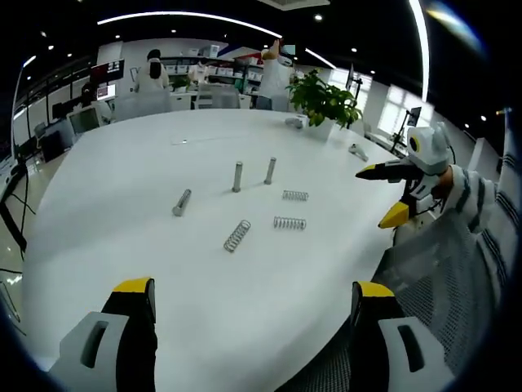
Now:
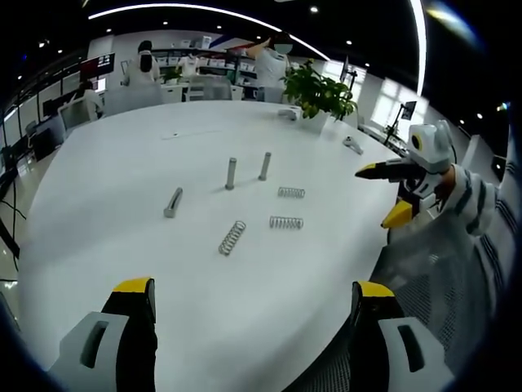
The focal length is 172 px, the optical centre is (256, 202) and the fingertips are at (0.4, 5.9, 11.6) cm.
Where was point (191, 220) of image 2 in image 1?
[197, 220]
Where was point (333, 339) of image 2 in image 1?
[332, 339]
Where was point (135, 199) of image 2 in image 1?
[144, 199]
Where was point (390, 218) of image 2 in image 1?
[387, 219]
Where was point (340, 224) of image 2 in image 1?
[343, 226]
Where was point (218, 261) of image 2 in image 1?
[222, 258]
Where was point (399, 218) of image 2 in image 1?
[396, 219]
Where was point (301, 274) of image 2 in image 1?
[303, 272]
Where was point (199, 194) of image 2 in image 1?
[206, 196]
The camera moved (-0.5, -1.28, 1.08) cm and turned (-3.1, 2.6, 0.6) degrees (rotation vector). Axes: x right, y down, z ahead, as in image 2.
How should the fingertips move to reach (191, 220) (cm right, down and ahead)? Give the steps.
Same point in image 1: (197, 220)
Lens distortion: small
With the camera's turn undone = (197, 220) rotated by (3.1, -2.6, -0.6) degrees = (189, 212)
Shift in y = 212 - 220 = -8 px, too small to triangulate
Estimated depth: about 23.5 cm
Right of the camera: about -9.4 cm
Down from the camera: about 2.6 cm
Offset = (right, down, depth) - fingertips = (-9.4, 2.6, 23.5) - (0.4, 5.9, 11.6) = (-9.8, -3.3, 11.9) cm
Between the fingers? no
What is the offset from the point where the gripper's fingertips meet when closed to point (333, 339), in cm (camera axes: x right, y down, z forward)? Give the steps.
Same point in image 1: (332, 339)
Lens distortion: too large to triangulate
Estimated depth: about 14.1 cm
Right of the camera: about 9.3 cm
Down from the camera: about 16.3 cm
Offset = (right, down, depth) - fingertips = (9.3, 16.3, 14.1) - (0.4, 5.9, 11.6) = (8.9, 10.4, 2.5) cm
Between the fingers? no
